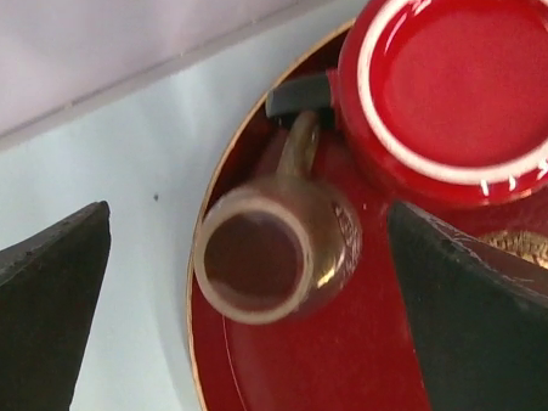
**Question:** Nudging the glossy red ceramic mug located at 464,93 sideways with fingers on its left side in the camera's view: toward the gripper or away from the gripper?
**Answer:** away from the gripper

**Question:** Reading the photo row by row from the bottom, which of the small brown mug located at 278,240 or the glossy red ceramic mug located at 464,93 would you reach first?
**Answer:** the small brown mug

**Question:** Counting the glossy red ceramic mug located at 464,93 and the small brown mug located at 278,240, how many lie further left in the image than the small brown mug located at 278,240: one or none?
**Answer:** none

**Question:** A scanner reads this picture one horizontal line at a time, beginning with the top line. Which of the small brown mug located at 278,240 or the glossy red ceramic mug located at 464,93 does it reach first?
**Answer:** the glossy red ceramic mug

